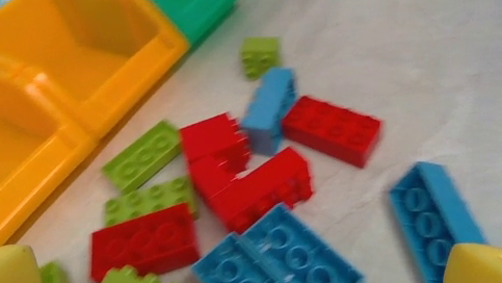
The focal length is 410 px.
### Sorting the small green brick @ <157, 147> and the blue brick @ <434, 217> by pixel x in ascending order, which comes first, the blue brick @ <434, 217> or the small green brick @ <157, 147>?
The small green brick

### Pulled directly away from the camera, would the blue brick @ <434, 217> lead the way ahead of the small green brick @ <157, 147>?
No

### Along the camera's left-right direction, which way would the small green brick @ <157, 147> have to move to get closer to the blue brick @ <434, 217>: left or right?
Right

